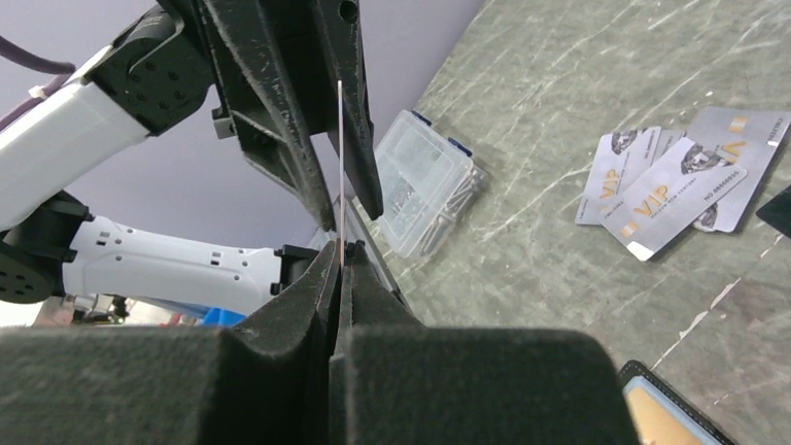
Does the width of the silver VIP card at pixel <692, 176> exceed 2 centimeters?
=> Yes.
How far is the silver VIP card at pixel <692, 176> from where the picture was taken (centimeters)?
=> The camera is 31.1 centimeters from the silver VIP card at pixel <692, 176>.
